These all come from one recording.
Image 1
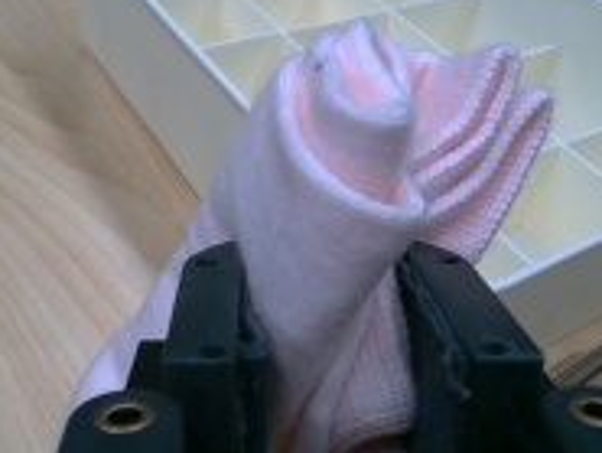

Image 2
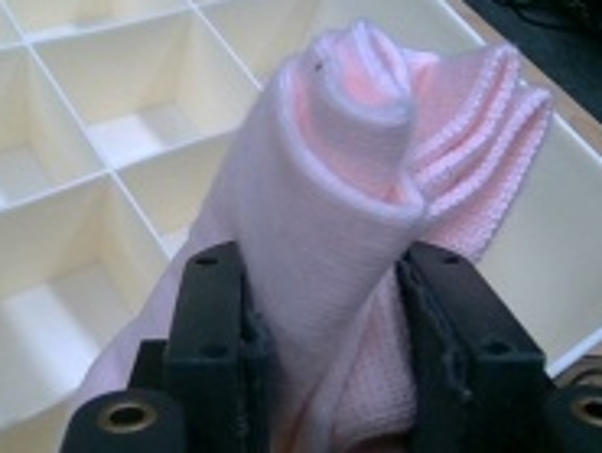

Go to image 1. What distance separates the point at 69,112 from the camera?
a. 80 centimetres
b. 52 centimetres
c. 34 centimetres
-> c
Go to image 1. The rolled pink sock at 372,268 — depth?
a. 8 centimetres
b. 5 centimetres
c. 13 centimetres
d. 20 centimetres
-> a
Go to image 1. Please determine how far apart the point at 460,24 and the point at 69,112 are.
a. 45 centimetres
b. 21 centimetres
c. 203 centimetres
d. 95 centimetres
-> b
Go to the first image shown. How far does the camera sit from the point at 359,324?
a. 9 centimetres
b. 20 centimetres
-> a
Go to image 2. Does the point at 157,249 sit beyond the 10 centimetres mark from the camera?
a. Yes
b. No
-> a
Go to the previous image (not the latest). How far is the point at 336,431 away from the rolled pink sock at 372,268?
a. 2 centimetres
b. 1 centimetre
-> a
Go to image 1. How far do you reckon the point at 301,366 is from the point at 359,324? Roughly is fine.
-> 1 centimetre
